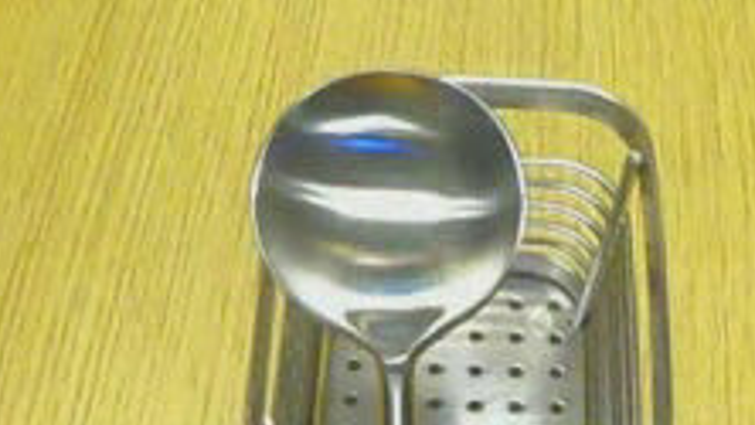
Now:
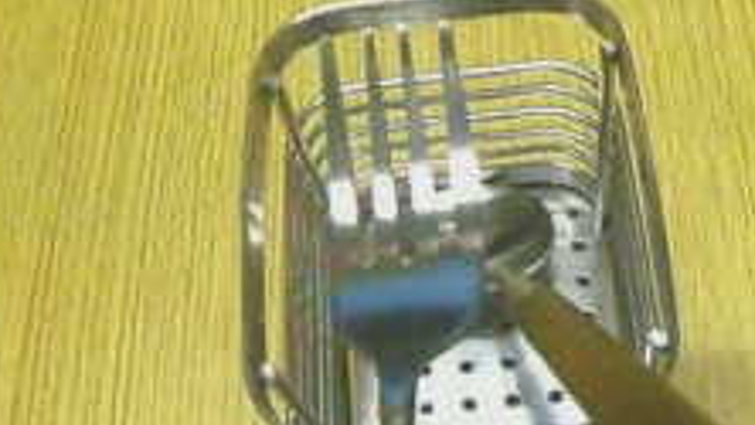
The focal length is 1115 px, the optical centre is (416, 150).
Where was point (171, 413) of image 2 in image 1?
out of view
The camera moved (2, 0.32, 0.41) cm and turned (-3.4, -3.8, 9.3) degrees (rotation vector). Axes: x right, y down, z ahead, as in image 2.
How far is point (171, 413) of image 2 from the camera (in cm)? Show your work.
Same point in image 1: out of view, so can't triangulate
Estimated depth ≈ 27.1 cm
